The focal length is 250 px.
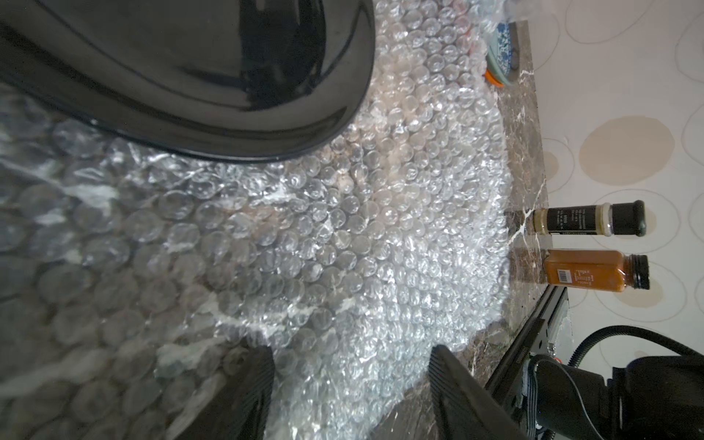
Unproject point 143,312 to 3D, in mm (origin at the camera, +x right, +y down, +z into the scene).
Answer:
(-63, 27, 76)

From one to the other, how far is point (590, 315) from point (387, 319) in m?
0.563

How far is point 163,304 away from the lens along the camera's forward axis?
0.079 metres

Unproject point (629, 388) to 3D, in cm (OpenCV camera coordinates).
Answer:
(24.9, 14.0, 21.8)

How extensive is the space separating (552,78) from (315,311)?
0.597 meters

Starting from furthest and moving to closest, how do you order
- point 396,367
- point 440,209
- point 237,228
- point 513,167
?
point 513,167 → point 440,209 → point 396,367 → point 237,228

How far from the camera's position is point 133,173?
0.250ft

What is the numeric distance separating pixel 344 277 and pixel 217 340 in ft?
0.200

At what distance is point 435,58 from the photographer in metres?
0.202

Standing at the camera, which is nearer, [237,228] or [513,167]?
[237,228]

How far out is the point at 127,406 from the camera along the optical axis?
0.072 meters

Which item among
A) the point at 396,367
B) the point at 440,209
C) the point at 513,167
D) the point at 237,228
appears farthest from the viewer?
the point at 513,167

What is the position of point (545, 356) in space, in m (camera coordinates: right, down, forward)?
(0.225, 0.146, 0.281)

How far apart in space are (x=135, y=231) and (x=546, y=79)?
0.639 m

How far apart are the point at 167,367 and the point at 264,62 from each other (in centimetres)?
11.1

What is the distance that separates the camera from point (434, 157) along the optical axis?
0.631 ft

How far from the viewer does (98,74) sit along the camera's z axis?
7.0 cm

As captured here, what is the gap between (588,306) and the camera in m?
0.473

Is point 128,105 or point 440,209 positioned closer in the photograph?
point 128,105

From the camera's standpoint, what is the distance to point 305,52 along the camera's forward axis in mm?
115

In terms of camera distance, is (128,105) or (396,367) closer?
(128,105)

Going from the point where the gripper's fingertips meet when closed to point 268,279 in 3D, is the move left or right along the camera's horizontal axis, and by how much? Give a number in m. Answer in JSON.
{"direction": "left", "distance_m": 0.033}

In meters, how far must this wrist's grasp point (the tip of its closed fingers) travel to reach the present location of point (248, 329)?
0.041

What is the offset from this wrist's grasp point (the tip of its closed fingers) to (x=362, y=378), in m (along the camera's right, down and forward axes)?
(0.007, 0.030, 0.037)

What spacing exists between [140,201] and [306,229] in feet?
0.197

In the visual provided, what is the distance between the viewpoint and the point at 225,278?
9.2 cm

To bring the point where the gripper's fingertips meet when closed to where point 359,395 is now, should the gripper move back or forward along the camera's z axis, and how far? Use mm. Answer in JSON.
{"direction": "forward", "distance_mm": 35}
